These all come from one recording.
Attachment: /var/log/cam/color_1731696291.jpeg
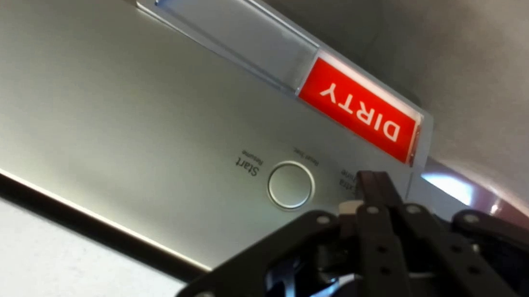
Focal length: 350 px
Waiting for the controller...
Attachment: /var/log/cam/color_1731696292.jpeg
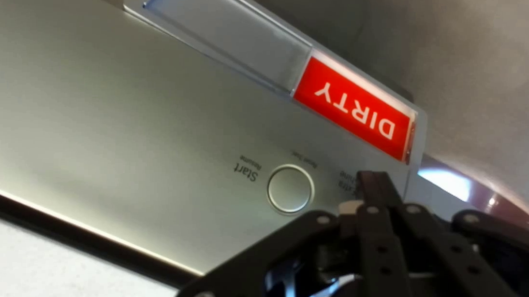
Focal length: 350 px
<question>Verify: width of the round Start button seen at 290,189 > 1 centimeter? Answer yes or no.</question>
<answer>yes</answer>
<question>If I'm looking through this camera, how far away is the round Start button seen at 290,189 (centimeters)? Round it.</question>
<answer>16</answer>
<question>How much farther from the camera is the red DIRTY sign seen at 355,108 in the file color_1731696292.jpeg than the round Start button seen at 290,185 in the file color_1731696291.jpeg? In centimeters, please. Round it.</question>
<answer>4</answer>
